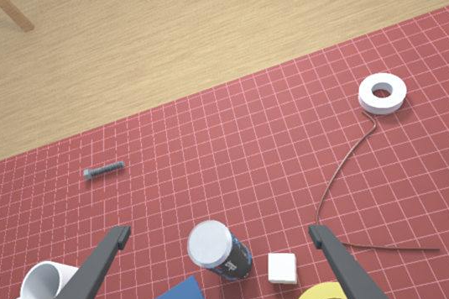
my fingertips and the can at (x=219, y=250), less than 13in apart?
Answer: Yes.
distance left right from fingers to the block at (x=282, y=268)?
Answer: Right 85mm.
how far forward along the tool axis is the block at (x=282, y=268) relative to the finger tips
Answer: 220mm.
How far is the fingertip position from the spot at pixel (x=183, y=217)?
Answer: 383mm.
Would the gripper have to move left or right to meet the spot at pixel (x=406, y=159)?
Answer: Right.
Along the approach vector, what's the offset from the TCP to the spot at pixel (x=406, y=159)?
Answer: 311mm.
